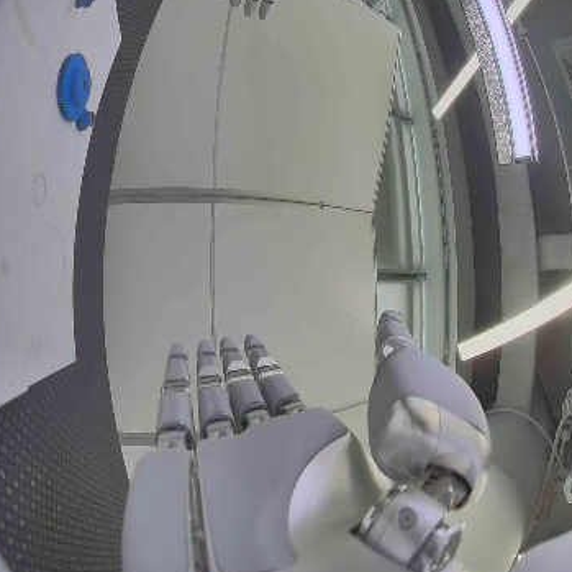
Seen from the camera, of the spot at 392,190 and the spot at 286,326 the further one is the spot at 392,190.
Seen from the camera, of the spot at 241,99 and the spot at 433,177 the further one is the spot at 433,177.
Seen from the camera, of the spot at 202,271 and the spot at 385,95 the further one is the spot at 385,95.
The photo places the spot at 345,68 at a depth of 83.2 cm.
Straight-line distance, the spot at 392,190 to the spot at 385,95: 84.8 cm.
